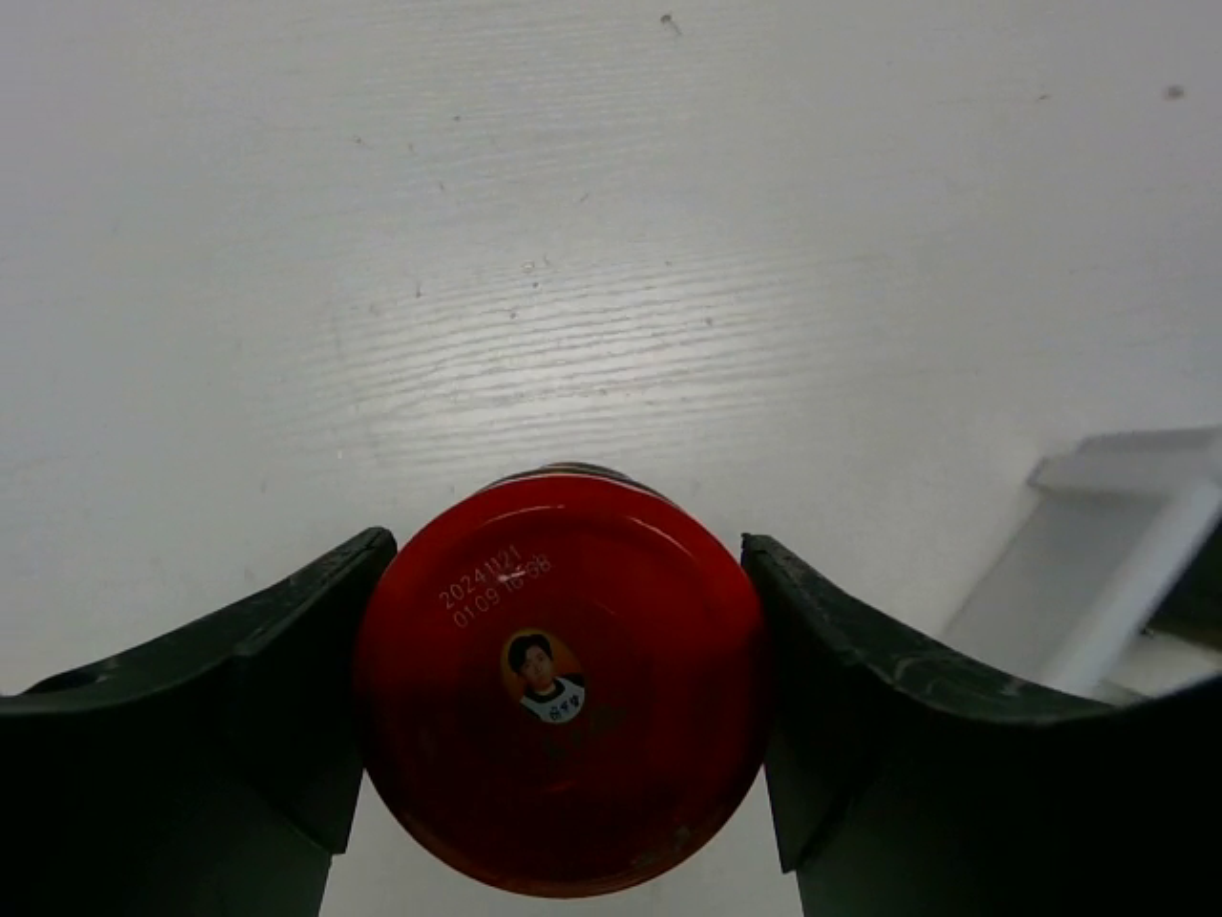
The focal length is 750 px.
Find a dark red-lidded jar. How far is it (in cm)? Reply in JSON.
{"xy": [562, 677], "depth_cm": 10.5}
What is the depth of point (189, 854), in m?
0.076
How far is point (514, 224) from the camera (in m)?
0.278
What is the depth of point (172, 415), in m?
0.268
